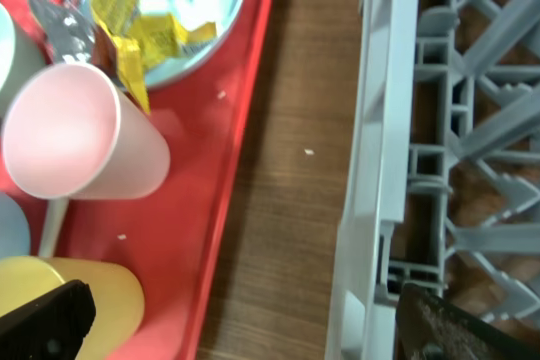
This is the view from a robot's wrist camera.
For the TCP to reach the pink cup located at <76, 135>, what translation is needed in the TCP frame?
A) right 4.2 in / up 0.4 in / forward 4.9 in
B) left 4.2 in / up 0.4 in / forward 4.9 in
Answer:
B
